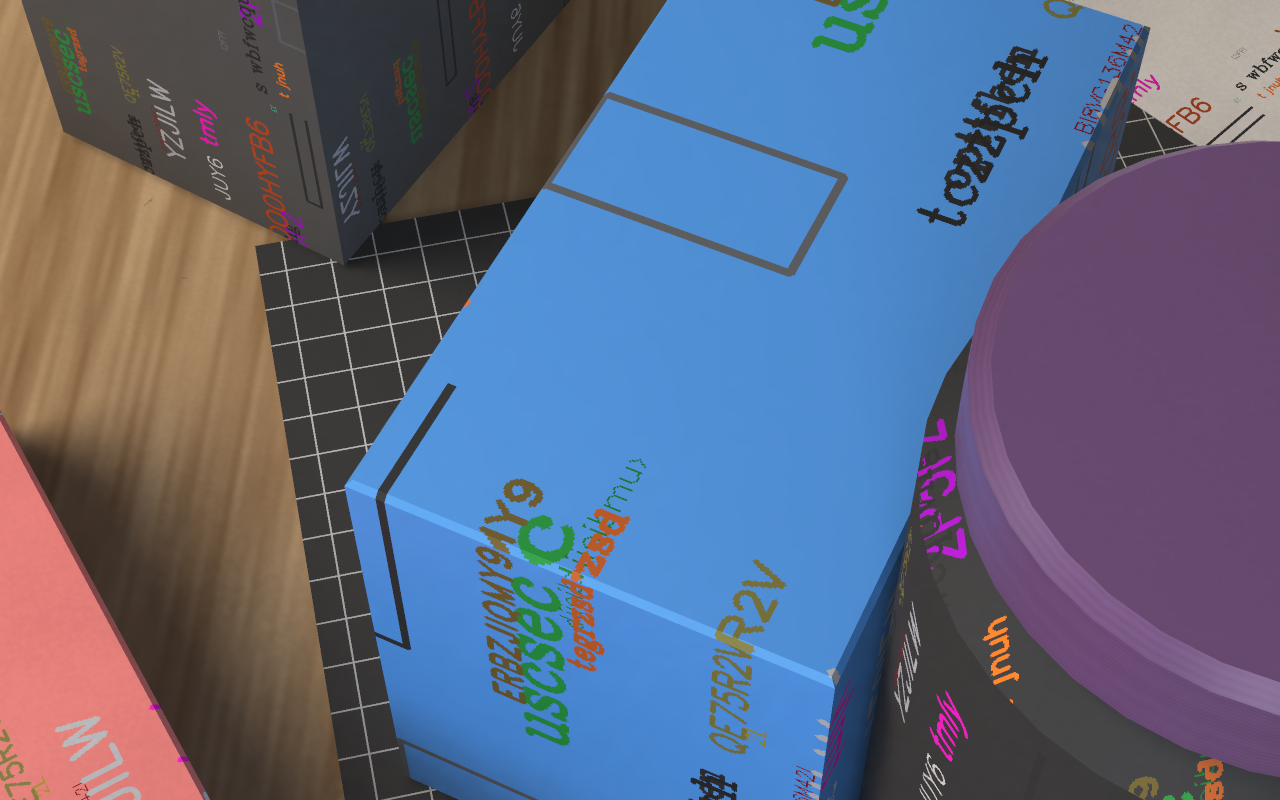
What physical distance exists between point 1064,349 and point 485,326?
0.293 ft

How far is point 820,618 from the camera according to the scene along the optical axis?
25.1cm

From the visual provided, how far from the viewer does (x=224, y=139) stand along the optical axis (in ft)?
1.227

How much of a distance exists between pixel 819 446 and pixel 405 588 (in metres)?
0.056

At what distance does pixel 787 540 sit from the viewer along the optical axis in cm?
25.7

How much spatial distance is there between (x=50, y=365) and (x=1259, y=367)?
0.755ft

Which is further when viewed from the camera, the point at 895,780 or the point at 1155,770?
the point at 895,780

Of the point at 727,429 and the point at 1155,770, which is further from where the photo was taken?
the point at 727,429

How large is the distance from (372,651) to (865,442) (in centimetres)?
10.8

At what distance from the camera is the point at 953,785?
0.233 meters

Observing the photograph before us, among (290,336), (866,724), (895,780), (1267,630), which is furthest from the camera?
(290,336)

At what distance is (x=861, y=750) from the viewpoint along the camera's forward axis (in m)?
0.295

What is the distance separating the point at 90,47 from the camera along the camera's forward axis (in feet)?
1.230

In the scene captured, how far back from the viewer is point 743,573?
0.254m

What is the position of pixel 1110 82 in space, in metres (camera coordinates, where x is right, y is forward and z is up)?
(0.065, 0.300, 0.044)

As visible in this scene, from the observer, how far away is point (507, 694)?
0.288 meters

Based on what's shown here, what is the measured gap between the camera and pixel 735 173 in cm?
29.0

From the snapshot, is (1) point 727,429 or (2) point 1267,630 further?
(1) point 727,429

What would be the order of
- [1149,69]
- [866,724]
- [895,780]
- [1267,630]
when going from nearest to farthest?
[1267,630]
[895,780]
[866,724]
[1149,69]

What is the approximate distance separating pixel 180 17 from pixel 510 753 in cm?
13.4

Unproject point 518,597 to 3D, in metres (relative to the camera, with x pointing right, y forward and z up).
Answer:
(-0.015, 0.264, -0.024)

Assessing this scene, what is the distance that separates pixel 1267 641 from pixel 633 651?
9.0 centimetres

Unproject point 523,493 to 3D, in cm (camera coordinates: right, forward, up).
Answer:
(-1.4, 26.1, -1.1)
